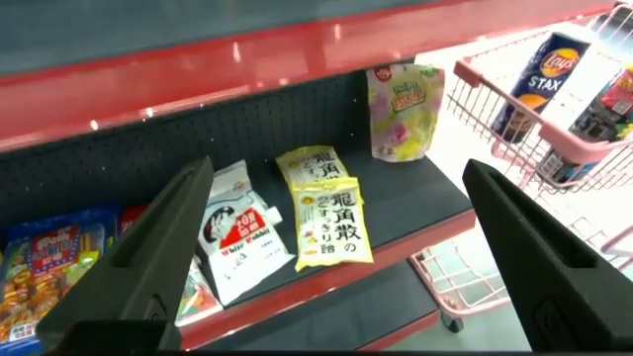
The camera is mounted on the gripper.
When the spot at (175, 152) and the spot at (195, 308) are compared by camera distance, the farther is the spot at (175, 152).
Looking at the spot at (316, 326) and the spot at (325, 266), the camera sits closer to the spot at (325, 266).
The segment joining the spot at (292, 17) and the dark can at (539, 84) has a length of 0.51 m.
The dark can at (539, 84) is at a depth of 0.55 m.
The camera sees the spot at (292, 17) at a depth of 0.24 m.
